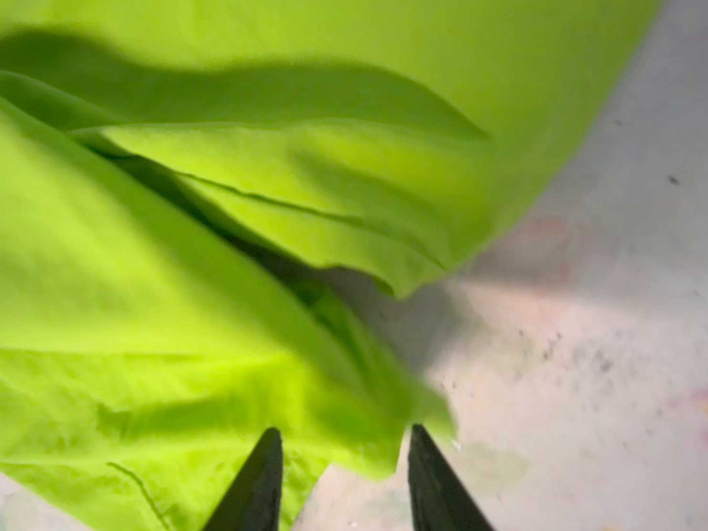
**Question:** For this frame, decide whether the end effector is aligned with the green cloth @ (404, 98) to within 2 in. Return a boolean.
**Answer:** false

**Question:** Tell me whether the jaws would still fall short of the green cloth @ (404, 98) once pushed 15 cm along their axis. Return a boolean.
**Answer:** false

